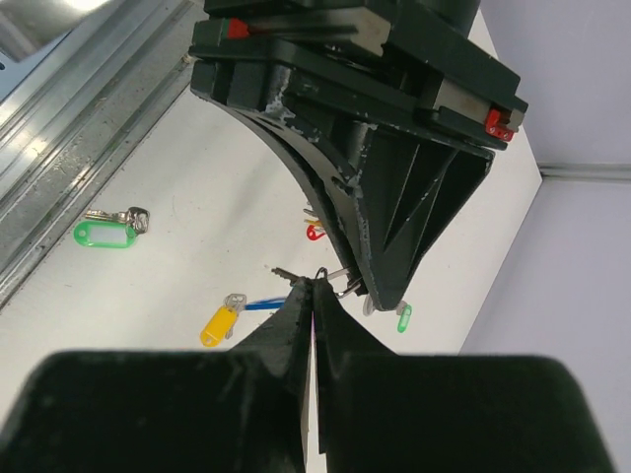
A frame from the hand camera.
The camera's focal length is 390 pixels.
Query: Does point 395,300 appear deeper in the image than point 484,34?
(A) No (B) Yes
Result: A
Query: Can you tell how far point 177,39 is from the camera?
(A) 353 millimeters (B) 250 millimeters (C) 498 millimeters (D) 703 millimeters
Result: A
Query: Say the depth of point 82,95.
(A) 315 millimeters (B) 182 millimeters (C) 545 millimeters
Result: A
